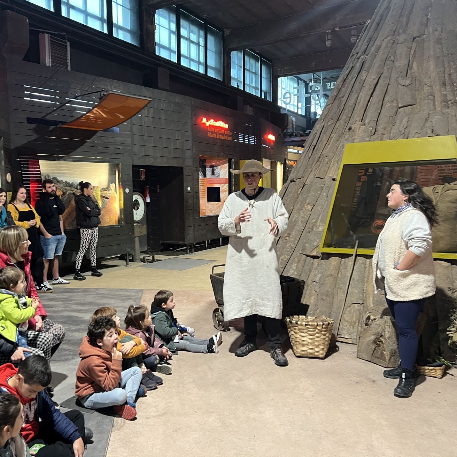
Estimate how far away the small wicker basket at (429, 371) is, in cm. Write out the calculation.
Edge pixels: (416, 370), (445, 368)
Real span: about 25.0 cm
Span in pixels = sqrt((445 - 416)^2 + (370 - 368)^2) = 29 px
Focal length: about 460 px
Distance = focal length * real span / span in pixels = 460 * 25.0 / 29 = 396.6 cm
